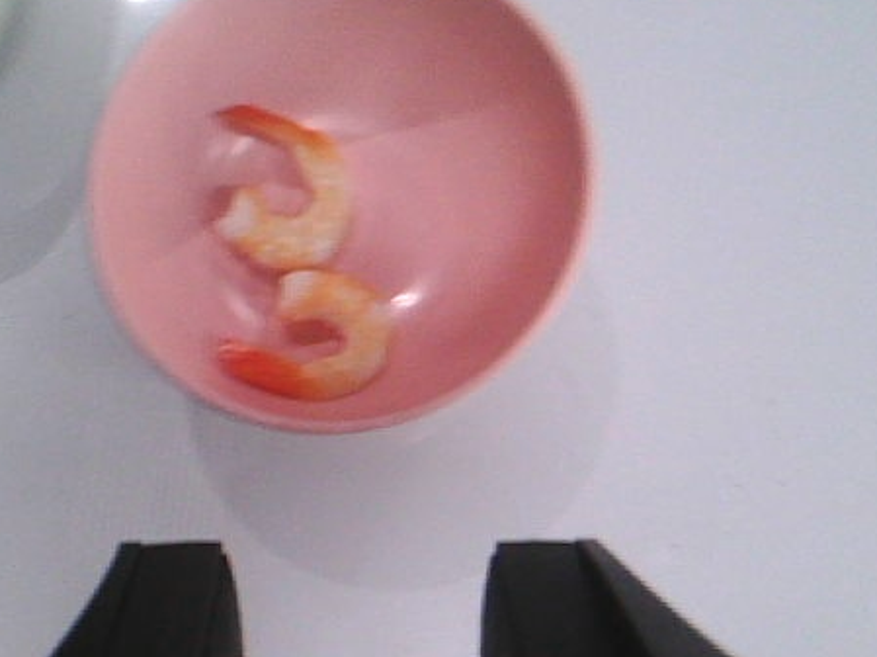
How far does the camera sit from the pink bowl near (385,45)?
Somewhere near 29.2 centimetres.
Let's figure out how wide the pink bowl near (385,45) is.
13.0 centimetres
